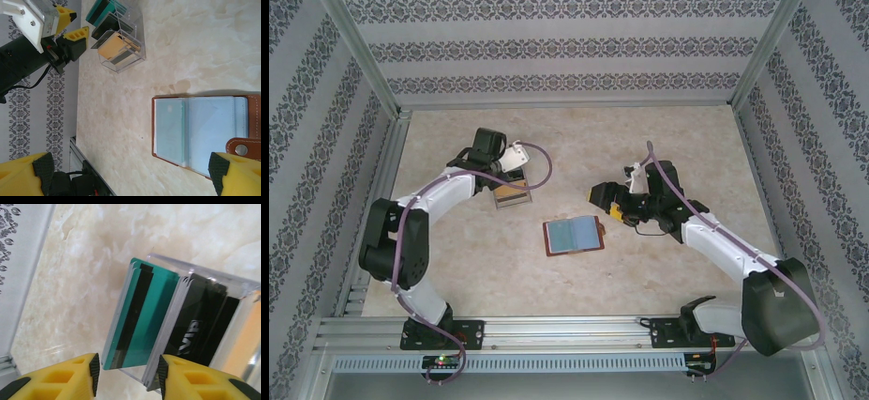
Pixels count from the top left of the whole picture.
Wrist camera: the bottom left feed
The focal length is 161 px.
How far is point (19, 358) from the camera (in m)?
0.399
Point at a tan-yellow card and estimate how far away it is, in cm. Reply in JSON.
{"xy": [244, 339], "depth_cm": 10.2}
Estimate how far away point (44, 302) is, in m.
0.324
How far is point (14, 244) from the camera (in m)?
0.325
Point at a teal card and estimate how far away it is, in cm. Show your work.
Location: (140, 314)
Opposite edges: (122, 367), (156, 265)
Span in pixels = √((156 - 122)² + (367 - 265)²) = 108 px
Actual span ≈ 8.9 cm
Depth = focal length × actual span / span in pixels = 161 × 8.9 / 108 = 13.3 cm
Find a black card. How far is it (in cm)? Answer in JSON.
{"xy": [200, 326], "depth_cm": 12.3}
